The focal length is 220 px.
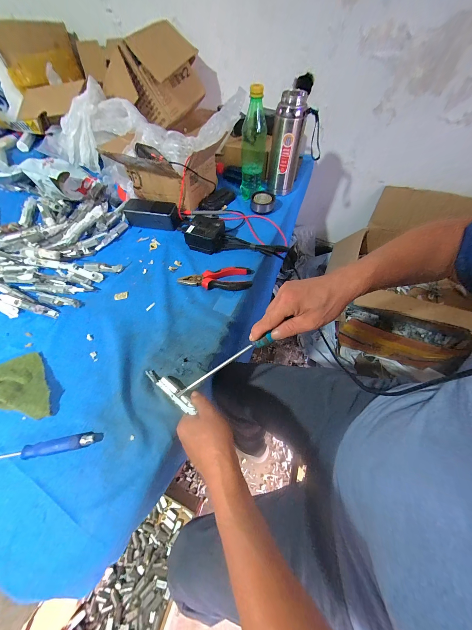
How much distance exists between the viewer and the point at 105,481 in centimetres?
30.0

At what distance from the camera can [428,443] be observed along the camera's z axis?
268 mm

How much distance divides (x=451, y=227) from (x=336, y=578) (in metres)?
0.525

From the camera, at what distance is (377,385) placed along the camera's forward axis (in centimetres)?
43.3

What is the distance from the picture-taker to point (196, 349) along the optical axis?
1.302ft

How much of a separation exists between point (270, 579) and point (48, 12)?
166.6cm

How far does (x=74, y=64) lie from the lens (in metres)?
0.773

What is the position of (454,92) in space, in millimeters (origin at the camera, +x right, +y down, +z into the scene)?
(583, -594, 592)

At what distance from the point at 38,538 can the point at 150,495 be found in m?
0.130

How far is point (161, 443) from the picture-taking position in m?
0.320

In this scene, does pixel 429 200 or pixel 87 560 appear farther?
pixel 429 200

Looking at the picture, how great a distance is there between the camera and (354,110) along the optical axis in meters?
0.766

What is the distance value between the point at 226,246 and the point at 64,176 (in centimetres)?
42.6

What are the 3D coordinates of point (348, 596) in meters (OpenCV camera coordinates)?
(0.150, 0.375, 0.295)

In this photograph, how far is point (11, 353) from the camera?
395 millimetres

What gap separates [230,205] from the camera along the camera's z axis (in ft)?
2.081

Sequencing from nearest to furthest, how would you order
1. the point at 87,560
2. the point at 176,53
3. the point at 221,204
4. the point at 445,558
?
the point at 445,558 < the point at 87,560 < the point at 221,204 < the point at 176,53

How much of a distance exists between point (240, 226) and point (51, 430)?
0.562 metres

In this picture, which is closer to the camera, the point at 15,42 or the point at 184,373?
the point at 184,373

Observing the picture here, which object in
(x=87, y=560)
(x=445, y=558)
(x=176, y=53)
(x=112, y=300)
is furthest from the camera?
(x=176, y=53)

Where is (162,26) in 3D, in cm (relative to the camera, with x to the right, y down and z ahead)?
(-22.2, -86.5, 66.5)

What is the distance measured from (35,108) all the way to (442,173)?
1457mm

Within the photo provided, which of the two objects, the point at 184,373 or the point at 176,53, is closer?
the point at 184,373
